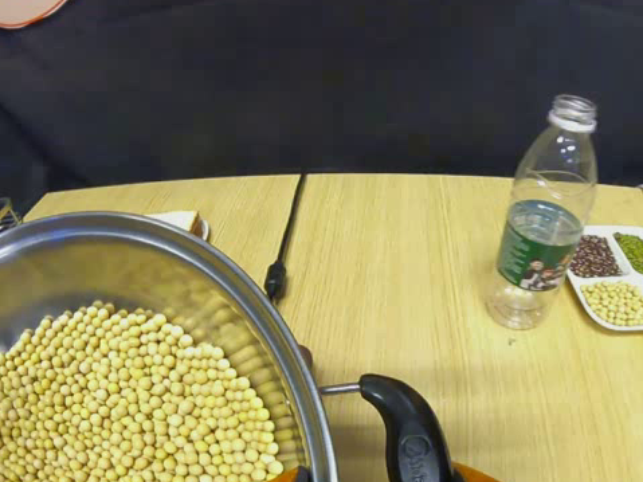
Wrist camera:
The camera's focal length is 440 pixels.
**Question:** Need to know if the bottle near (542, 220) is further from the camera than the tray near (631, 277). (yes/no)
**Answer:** No.

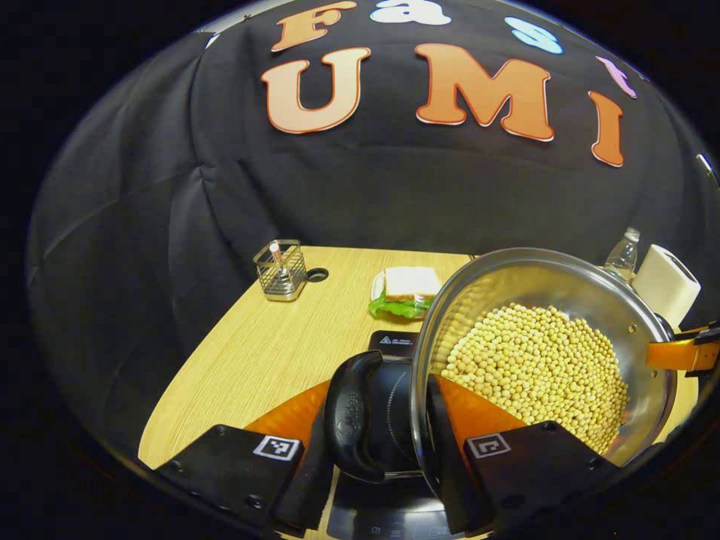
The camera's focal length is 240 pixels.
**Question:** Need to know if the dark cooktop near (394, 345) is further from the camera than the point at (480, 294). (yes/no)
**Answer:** Yes.

